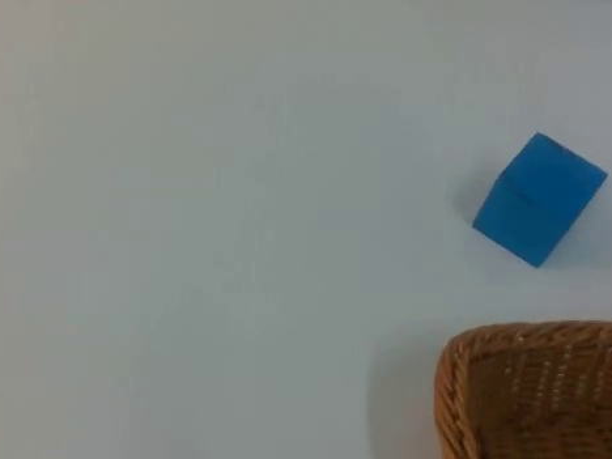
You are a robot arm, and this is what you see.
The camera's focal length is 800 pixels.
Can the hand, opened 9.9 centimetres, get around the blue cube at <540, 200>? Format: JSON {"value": true}
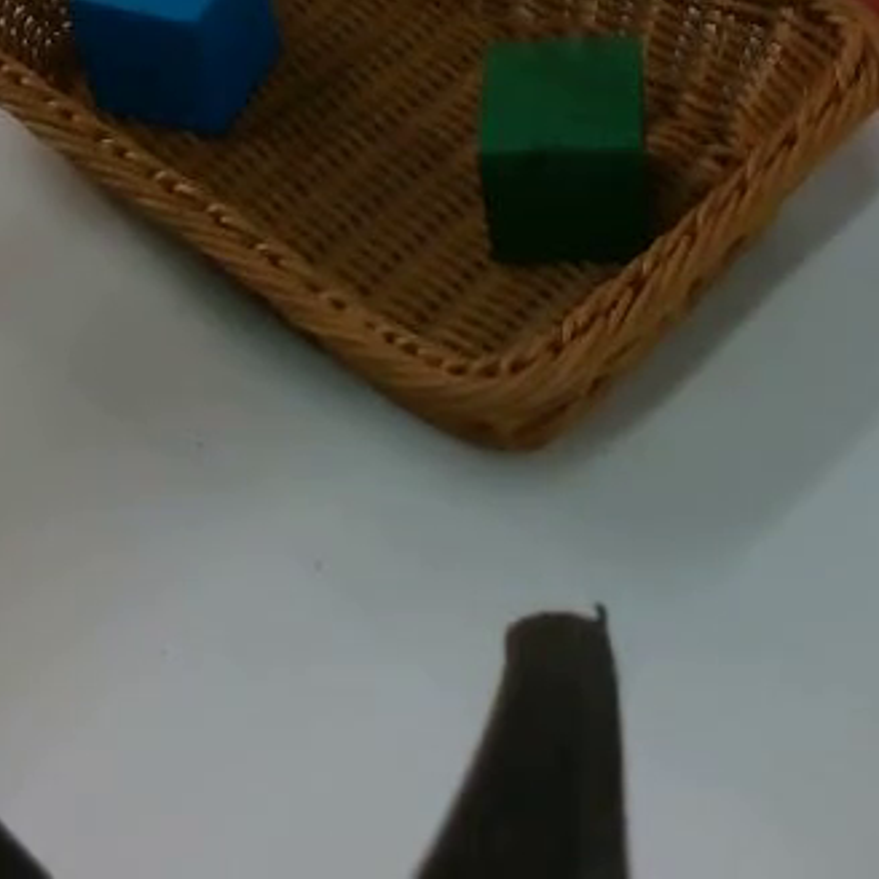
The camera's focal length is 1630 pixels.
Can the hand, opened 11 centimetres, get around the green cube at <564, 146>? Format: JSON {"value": true}
